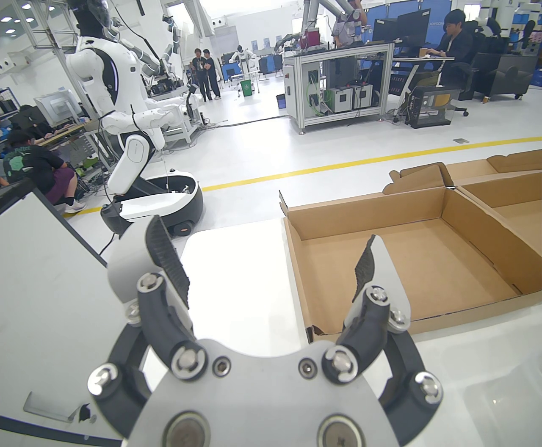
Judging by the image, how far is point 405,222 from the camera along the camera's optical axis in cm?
39.6

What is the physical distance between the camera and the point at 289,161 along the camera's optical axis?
2310 mm

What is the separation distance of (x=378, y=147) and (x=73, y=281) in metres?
2.641

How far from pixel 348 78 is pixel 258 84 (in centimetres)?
398.4

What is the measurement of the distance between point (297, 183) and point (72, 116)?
3831 millimetres

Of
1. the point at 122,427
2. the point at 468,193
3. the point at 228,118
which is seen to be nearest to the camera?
the point at 122,427

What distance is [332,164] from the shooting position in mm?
2090

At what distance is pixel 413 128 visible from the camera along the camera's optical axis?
8.094 feet

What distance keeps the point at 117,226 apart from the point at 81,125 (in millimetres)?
2850

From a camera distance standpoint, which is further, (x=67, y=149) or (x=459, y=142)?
(x=67, y=149)

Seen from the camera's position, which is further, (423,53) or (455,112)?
(455,112)

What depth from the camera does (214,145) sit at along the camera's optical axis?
3.146 metres

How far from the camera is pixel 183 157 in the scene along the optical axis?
302.3cm

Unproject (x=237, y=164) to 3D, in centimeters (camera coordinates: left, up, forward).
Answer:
(33.3, 76.8, 249.3)

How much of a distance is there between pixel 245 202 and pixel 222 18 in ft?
18.727

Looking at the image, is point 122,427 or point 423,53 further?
point 423,53

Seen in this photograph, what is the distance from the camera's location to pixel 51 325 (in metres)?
0.383

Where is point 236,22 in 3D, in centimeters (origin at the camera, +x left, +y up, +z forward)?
(69.4, 496.6, 464.1)

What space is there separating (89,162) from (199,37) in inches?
159.95

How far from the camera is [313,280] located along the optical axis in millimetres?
338

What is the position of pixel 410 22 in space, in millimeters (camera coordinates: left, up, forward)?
(-1655, 2320, 2041)

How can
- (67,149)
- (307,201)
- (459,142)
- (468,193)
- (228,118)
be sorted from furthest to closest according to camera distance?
(228,118), (67,149), (459,142), (307,201), (468,193)

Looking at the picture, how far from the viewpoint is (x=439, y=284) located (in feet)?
0.958
